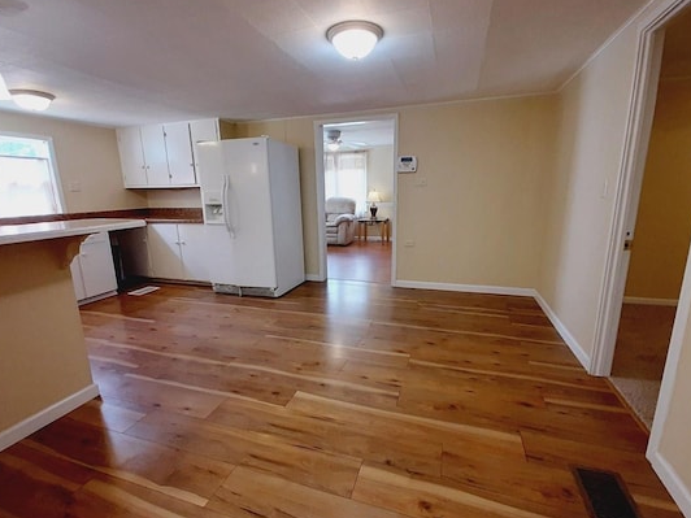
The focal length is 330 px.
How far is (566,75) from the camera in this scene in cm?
276

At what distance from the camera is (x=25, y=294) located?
181 cm

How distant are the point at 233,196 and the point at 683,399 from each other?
3865mm

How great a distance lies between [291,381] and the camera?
2.23 m

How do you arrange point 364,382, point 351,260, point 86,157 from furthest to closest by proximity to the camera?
1. point 351,260
2. point 86,157
3. point 364,382

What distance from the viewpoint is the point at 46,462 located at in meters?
1.65

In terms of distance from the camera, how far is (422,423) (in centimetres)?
180

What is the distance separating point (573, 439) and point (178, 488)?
192 cm

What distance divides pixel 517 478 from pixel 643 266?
3163mm

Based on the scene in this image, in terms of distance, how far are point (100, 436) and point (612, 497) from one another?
8.13 feet

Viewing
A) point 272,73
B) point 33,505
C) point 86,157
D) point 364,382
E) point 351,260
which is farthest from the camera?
point 351,260

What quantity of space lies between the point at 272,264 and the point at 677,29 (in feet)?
12.5

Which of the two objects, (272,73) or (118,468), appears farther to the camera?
(272,73)

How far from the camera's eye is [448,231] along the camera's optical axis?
387 centimetres

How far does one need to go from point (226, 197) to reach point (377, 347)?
95.5 inches

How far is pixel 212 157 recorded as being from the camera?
376 centimetres

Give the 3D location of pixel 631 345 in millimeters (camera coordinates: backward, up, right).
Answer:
(-2552, -694, 2301)

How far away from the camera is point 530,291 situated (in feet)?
12.1

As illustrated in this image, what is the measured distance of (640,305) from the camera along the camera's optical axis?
3382 millimetres

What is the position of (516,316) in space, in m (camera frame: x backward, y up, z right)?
(-3.17, -0.56, 1.69)

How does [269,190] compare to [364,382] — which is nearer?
[364,382]

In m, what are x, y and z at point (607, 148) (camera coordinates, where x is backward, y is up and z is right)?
(-2.11, 0.74, 1.75)

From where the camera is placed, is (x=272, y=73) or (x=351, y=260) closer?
(x=272, y=73)
